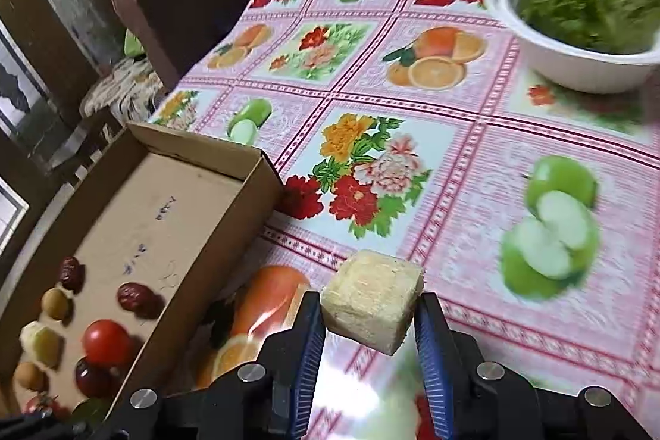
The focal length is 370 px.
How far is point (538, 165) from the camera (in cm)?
19.4
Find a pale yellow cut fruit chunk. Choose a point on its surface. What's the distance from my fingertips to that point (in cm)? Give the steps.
Where the fingertips would meet: pixel (370, 310), depth ≈ 12.9 cm
Pale yellow cut fruit chunk: pixel (369, 299), depth ≈ 10.9 cm
Forward = object depth - fingertip depth = 10.9 - 12.9 = -2.0 cm
Right of the fingertips ≈ -0.1 cm
Down from the fingertips ≈ -0.9 cm
Straight-line distance = √(forward² + right² + down²) = √((-2.0)² + (-0.1)² + (-0.9)²) = 2.2 cm
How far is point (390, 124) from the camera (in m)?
0.25
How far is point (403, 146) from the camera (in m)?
0.23
